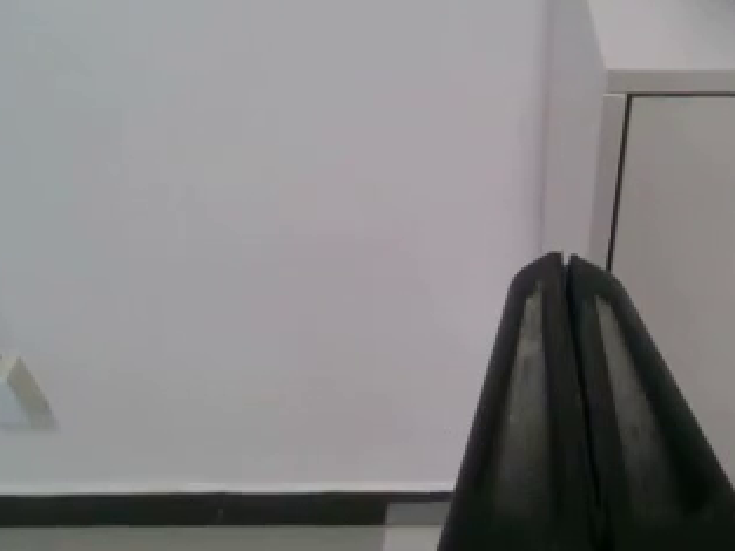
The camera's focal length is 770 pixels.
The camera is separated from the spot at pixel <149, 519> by 946 millimetres.
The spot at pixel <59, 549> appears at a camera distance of 953 millimetres.
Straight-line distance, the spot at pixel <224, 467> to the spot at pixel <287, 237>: 342 millimetres.
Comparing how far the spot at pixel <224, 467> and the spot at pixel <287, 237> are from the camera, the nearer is the spot at pixel <287, 237>.
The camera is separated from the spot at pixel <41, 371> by 810 millimetres.
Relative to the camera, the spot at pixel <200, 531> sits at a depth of 950 millimetres.
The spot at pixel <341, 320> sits 722 millimetres from the camera.
